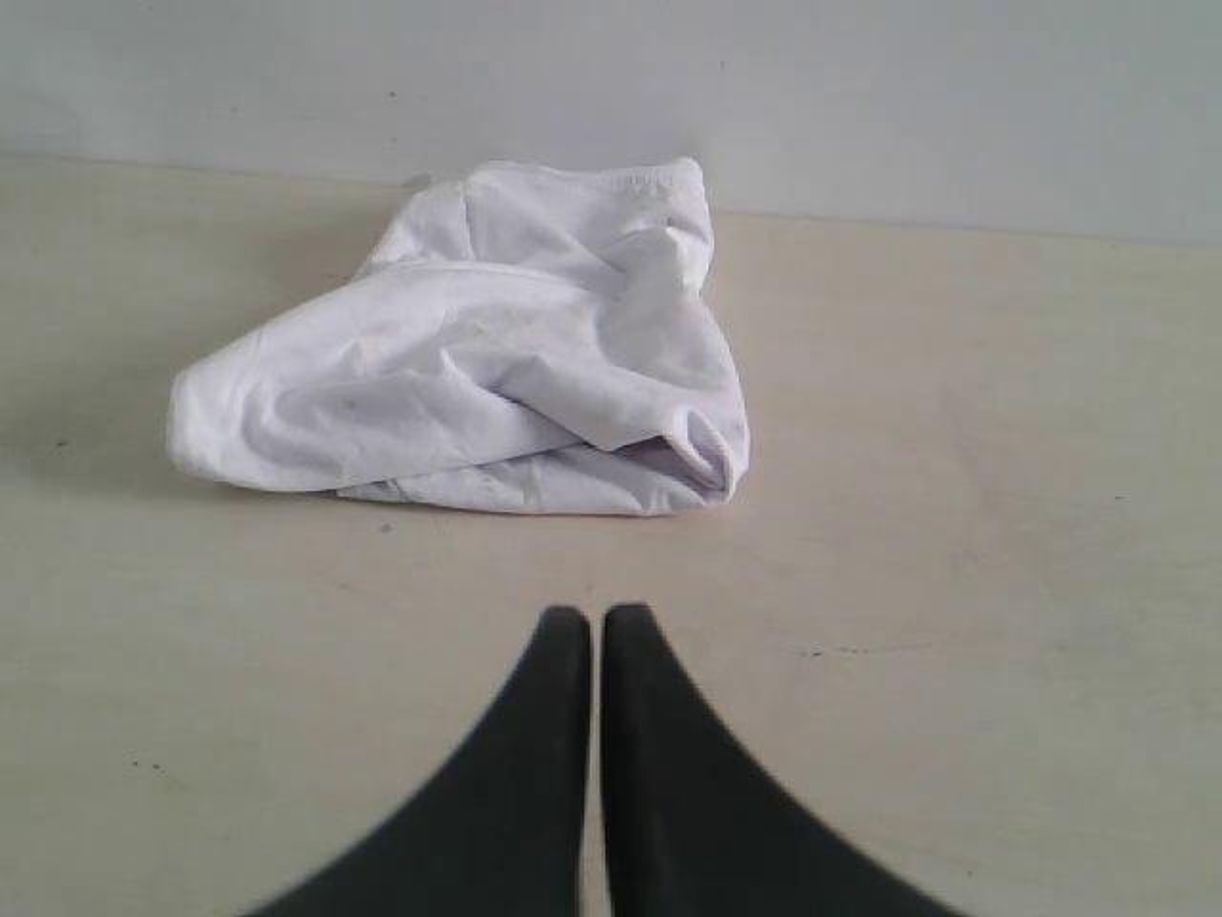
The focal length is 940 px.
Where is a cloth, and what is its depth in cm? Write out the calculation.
Location: (524, 354)
Edges: (229, 345), (720, 335)
Span in pixels = √((720 − 229)² + (345 − 335)²) = 491 px
Real span ≈ 22.6 cm
Distance = focal length × real span ÷ span in pixels = 940 × 22.6 ÷ 491 = 43.3 cm
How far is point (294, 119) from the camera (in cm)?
67.9
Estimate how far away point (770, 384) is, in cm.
48.7
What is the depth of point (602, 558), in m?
0.382
